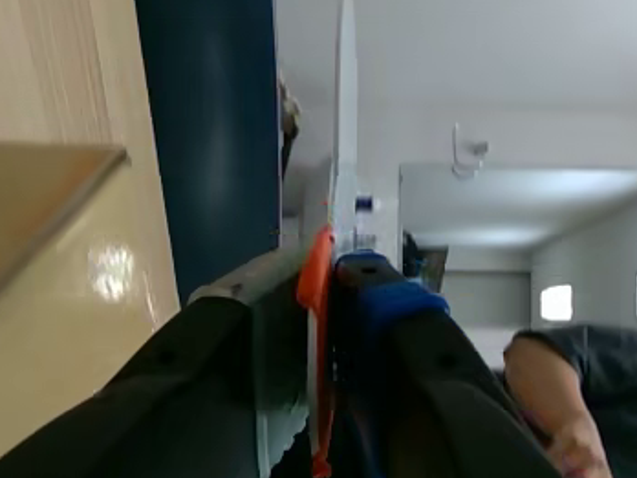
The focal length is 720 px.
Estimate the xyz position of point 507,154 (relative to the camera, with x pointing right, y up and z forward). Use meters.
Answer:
(0.729, 0.324, 2.706)

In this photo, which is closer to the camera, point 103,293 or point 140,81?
point 103,293

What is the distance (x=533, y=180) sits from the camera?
2.746 m

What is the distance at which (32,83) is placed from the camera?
36.2 cm

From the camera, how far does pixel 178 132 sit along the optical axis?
22.60 inches

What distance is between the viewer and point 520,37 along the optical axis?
214.2 centimetres

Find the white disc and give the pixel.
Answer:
(343,97)

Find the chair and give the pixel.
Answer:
(194, 8)

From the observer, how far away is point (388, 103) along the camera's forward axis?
2757 mm

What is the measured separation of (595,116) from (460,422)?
2848mm

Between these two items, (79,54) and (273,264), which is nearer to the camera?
(273,264)

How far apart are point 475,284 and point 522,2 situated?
62.47 inches

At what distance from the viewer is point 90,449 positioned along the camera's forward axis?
72 millimetres

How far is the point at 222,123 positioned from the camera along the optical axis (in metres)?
0.598

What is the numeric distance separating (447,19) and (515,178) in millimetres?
874

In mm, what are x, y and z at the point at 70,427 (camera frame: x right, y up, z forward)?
(-25, -19, 75)

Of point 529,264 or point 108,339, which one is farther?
point 529,264

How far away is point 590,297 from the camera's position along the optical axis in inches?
118.66

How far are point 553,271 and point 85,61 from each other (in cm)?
306.5
